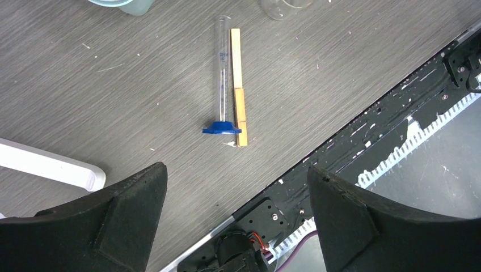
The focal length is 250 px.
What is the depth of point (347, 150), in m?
0.443
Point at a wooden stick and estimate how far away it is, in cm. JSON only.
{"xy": [243, 141], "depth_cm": 38.2}
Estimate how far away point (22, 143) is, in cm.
33.4
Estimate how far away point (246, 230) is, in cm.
42.1
